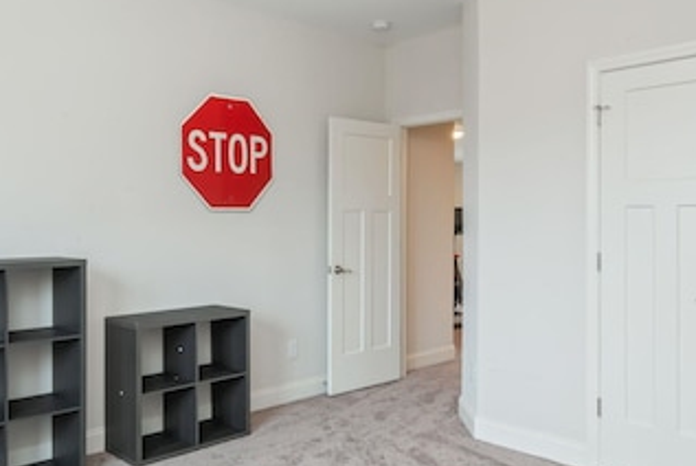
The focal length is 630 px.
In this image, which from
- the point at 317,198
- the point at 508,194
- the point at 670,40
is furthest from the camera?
the point at 317,198

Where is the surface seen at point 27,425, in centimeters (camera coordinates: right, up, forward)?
(-164, -98, 312)

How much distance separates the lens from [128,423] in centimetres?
326

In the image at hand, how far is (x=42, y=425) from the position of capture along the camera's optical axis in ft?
10.4

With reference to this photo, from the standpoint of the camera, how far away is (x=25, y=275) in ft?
10.2

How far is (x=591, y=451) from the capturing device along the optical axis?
131 inches

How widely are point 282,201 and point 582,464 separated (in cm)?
238

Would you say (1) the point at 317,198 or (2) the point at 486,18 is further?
(1) the point at 317,198

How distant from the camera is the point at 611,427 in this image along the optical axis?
3299 millimetres

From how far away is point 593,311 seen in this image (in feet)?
11.0

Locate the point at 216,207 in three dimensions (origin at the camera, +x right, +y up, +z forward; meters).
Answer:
(-0.85, 0.16, 3.96)

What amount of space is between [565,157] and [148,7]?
2.48 m

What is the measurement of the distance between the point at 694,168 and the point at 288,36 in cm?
263

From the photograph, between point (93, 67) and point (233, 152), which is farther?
point (233, 152)

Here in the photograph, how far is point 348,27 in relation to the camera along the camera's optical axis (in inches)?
181

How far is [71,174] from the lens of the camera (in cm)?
329

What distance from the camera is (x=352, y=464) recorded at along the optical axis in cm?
330

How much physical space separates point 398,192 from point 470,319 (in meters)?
1.38

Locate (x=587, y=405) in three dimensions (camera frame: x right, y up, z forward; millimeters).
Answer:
(1210, -880, 3367)

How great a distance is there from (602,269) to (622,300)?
17cm

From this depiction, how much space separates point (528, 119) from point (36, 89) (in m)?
2.63

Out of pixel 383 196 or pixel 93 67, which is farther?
pixel 383 196

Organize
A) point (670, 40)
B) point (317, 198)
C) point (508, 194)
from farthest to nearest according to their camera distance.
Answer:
point (317, 198), point (508, 194), point (670, 40)
